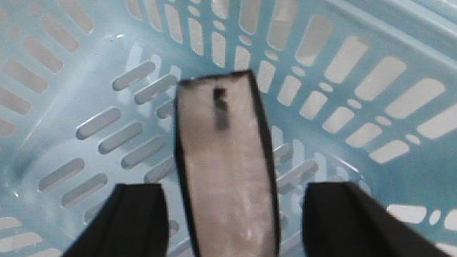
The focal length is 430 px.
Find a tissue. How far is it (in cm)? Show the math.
Location: (225, 180)
Edge pixels: (179, 182), (275, 167)
Span in pixels = √((275 − 179)² + (182 − 167)²) = 97 px
Actual span ≈ 2.8 cm
Distance = focal length × actual span ÷ span in pixels = 430 × 2.8 ÷ 97 = 12.4 cm
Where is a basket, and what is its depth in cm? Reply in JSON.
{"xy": [64, 75], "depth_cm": 33.4}
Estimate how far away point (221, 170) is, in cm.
12.2
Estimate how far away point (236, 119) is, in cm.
12.5
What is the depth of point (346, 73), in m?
0.233
